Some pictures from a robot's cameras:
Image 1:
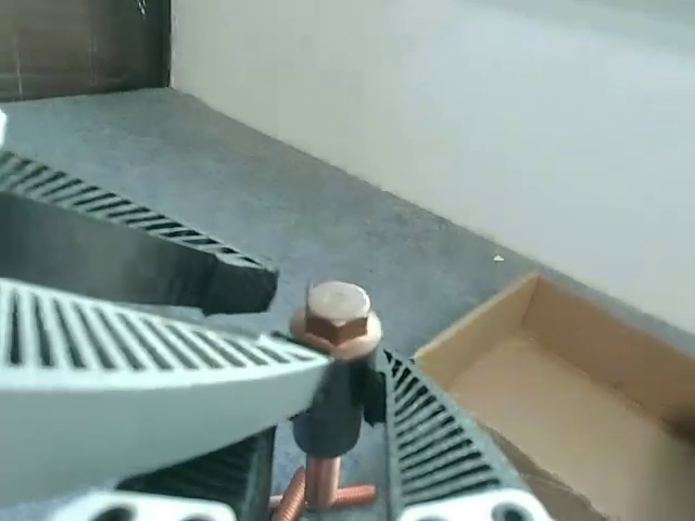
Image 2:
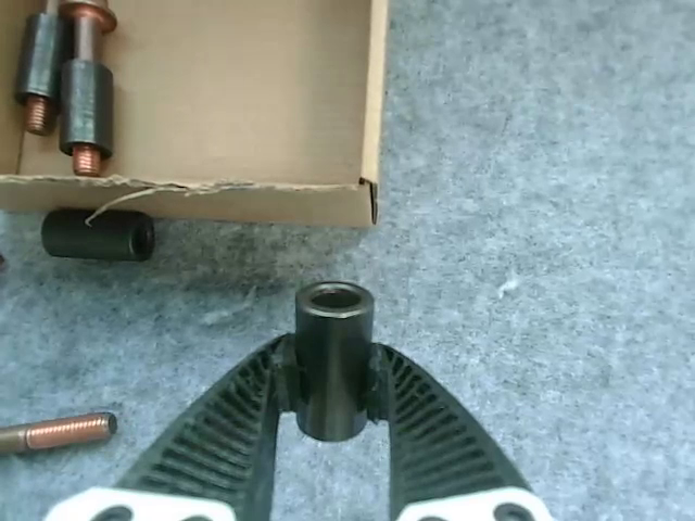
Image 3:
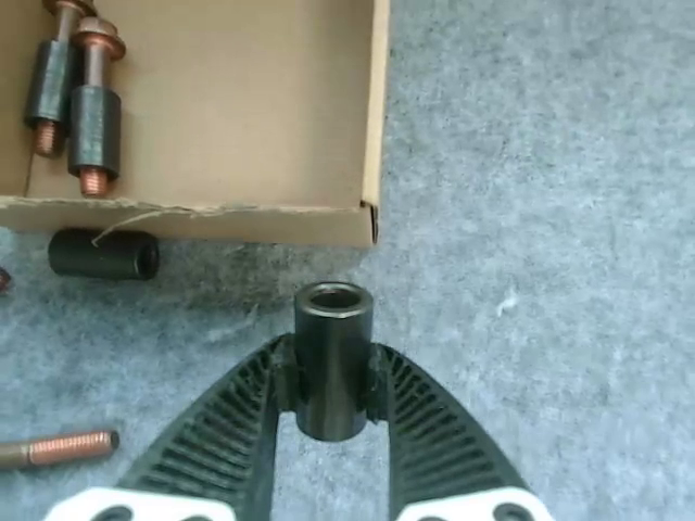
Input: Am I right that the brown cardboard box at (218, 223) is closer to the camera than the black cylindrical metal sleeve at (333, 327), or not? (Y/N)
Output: N
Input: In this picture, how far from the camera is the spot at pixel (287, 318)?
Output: 7.6 in
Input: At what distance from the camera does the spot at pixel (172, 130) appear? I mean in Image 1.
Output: 24.6 in
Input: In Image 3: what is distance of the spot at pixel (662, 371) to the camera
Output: 7.2 in
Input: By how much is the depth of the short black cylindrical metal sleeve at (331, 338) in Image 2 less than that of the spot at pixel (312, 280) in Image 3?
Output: 3.4 in
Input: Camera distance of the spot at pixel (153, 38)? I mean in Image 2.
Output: 8.3 in
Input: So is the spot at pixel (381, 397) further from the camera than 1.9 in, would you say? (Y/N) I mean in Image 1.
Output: Y
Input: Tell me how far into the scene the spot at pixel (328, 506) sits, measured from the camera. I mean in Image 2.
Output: 6.9 in
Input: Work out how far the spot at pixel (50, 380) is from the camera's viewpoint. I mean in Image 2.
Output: 7.4 in
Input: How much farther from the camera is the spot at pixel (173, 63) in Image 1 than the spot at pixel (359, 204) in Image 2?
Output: 22.9 in
